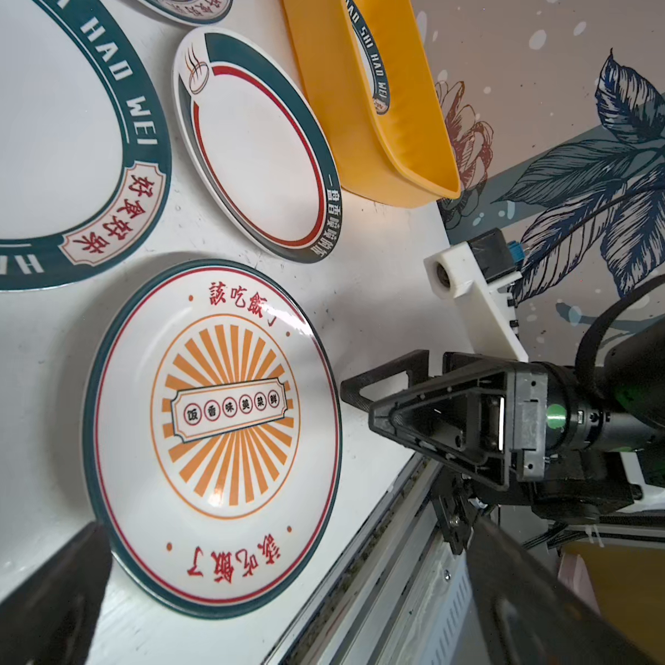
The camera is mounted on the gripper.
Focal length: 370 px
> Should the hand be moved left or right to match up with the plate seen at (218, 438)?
Left
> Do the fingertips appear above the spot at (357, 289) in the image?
No
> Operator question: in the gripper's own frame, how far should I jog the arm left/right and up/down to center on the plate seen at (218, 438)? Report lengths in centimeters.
3.7 cm left / 6.3 cm down
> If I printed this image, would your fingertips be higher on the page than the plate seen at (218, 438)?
No
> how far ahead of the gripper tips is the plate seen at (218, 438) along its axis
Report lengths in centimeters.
10.3 cm
